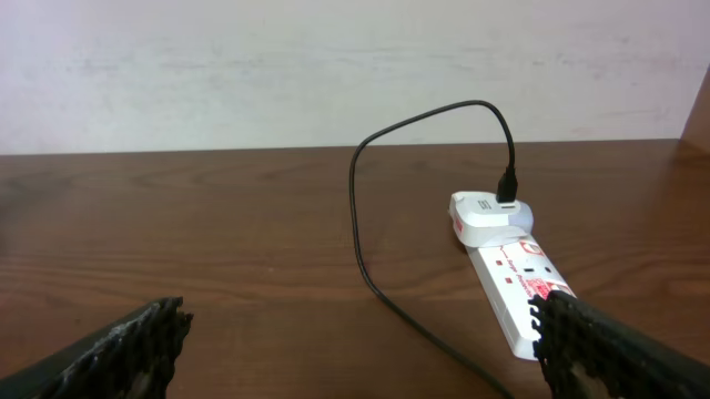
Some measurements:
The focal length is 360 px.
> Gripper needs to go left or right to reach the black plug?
Right
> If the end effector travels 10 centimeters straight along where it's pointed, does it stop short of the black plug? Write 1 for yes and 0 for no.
1
